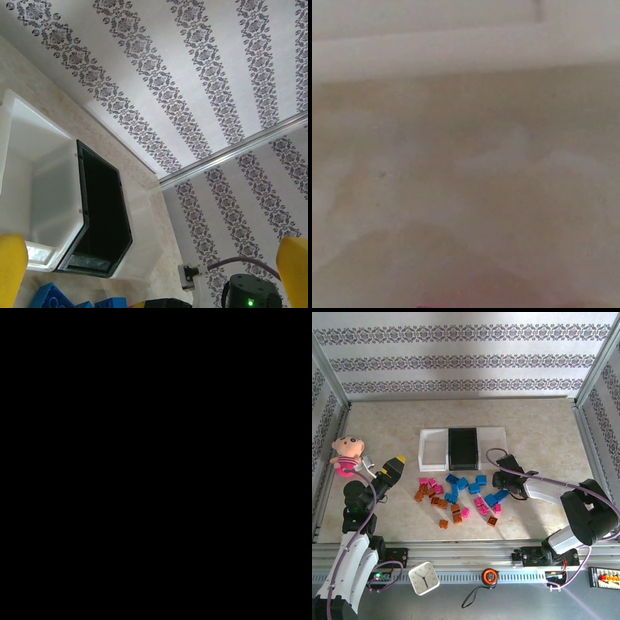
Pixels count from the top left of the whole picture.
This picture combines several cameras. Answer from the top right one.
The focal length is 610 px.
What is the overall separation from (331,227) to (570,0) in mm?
64

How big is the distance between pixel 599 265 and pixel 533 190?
0.056ft

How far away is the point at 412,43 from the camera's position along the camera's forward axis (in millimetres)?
79

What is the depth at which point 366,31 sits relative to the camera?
0.079m

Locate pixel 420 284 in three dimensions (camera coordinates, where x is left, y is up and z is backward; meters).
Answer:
(0.008, -0.023, -0.109)

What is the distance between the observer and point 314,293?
0.113 meters

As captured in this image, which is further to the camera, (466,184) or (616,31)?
(466,184)

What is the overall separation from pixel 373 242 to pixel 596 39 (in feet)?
0.189

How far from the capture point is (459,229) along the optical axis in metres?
0.108

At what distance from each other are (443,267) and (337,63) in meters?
0.044

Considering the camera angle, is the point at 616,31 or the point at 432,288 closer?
the point at 616,31

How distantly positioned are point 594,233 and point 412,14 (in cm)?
5.0

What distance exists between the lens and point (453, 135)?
0.109 m

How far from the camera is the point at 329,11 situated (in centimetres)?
7.8

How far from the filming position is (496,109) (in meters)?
0.107

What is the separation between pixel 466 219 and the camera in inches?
4.24

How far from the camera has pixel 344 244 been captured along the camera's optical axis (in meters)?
0.112

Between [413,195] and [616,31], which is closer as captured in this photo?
[616,31]

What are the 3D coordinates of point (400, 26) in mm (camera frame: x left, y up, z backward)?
(9, 16, -78)

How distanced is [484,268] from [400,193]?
0.020 meters

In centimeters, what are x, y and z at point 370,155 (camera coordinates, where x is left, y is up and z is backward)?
(1.7, 0.0, -11.2)
